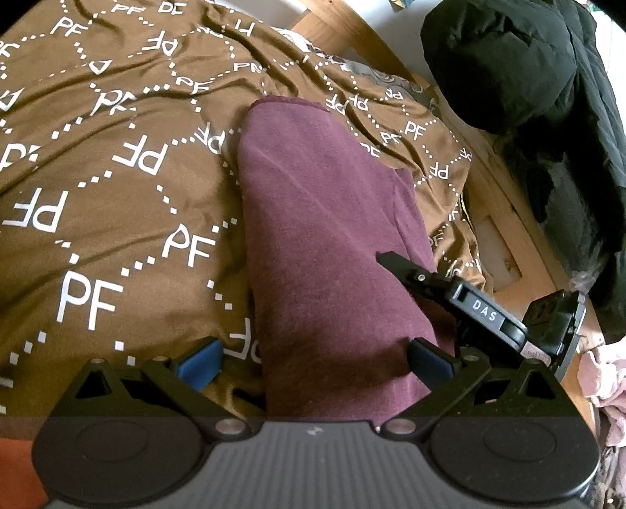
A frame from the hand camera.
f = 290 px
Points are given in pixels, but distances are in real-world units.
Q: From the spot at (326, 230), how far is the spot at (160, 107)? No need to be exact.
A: Approximately 6 in.
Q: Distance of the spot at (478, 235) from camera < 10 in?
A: Nope.
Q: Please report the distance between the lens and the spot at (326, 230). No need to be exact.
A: Approximately 7 in.
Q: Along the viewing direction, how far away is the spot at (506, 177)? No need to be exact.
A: Approximately 19 in.
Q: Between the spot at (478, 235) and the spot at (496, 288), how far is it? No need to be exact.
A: Approximately 5 in.
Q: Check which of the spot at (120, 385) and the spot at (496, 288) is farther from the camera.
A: The spot at (496, 288).
